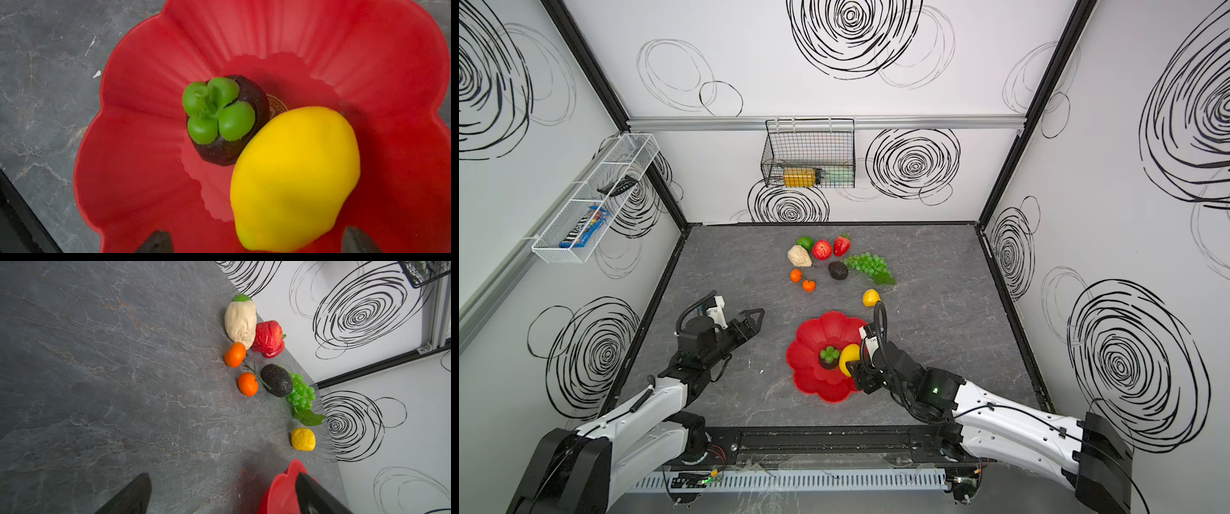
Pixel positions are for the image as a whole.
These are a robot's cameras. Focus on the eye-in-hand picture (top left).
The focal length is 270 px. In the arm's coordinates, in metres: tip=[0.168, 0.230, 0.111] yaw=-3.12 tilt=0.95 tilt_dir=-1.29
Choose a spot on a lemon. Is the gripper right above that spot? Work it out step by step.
Lemon: pixel (291, 179)
Going straight down, the gripper lands at: (286, 234)
Gap right in the image: about 0.007 m
Gap up in the image: about 0.025 m
Image right, in the arm's axes = (cos(yaw), sin(yaw)) = (cos(-3.12), sin(-3.12)) = (-1.000, -0.022)
Image up, in the arm's axes = (-sin(yaw), cos(yaw)) = (0.022, -1.000)
Move = gap right * image right + gap up * image up = 0.007 * (-1.000, -0.022) + 0.025 * (0.022, -1.000) = (-0.006, -0.025) m
Goal = tip + move = (0.168, 0.230) + (-0.006, -0.025) = (0.162, 0.205) m
Distance to move = sqrt((-0.006)^2 + (-0.025)^2) = 0.026 m
Lined up (within 0.02 m)? 0.026 >= 0.02, so no
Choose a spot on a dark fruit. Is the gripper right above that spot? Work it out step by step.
Dark fruit: pixel (225, 121)
Going straight down, the gripper lands at: (286, 234)
Gap right in the image: about -0.031 m
Gap up in the image: about 0.058 m
Image right, in the arm's axes = (cos(yaw), sin(yaw)) = (cos(-3.12), sin(-3.12)) = (-1.000, -0.022)
Image up, in the arm's axes = (-sin(yaw), cos(yaw)) = (0.022, -1.000)
Move = gap right * image right + gap up * image up = -0.031 * (-1.000, -0.022) + 0.058 * (0.022, -1.000) = (0.032, -0.057) m
Goal = tip + move = (0.168, 0.230) + (0.032, -0.057) = (0.200, 0.173) m
Distance to move = sqrt(0.032^2 + (-0.057)^2) = 0.065 m
Lined up (within 0.02 m)? 0.065 >= 0.02, so no
